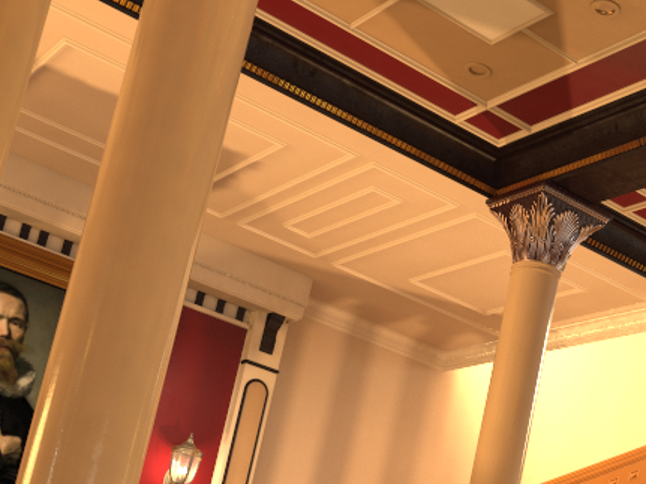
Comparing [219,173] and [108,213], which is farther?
[219,173]

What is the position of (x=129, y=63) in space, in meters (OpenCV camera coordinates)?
(-0.62, -0.55, 4.50)

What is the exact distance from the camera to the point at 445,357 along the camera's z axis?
15012 mm

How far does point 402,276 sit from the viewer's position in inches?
510

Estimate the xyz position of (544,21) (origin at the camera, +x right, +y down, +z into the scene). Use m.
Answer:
(1.29, -1.28, 7.98)

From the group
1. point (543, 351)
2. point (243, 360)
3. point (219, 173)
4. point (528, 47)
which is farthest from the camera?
point (243, 360)

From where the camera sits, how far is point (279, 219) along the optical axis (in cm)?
1228

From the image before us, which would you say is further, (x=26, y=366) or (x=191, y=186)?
(x=26, y=366)

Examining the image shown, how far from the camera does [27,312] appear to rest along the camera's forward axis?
12428mm

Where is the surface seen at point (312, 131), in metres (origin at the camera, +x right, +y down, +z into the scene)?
(-0.08, -0.82, 10.39)

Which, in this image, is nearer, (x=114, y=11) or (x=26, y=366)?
(x=114, y=11)

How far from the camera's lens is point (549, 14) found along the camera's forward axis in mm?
7865

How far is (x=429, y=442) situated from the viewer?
14.7 metres

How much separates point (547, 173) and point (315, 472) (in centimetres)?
573

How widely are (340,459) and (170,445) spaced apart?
6.85ft

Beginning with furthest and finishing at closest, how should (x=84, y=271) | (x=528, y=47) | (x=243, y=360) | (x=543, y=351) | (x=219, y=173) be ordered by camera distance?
(x=243, y=360), (x=219, y=173), (x=543, y=351), (x=528, y=47), (x=84, y=271)

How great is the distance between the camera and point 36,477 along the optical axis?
3.97 meters

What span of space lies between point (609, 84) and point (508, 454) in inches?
98.6

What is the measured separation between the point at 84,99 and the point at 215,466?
13.1 feet

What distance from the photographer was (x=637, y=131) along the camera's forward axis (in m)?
8.50

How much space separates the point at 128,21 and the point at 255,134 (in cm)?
149

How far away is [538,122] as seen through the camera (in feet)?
30.0

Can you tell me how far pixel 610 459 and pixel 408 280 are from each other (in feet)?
15.6
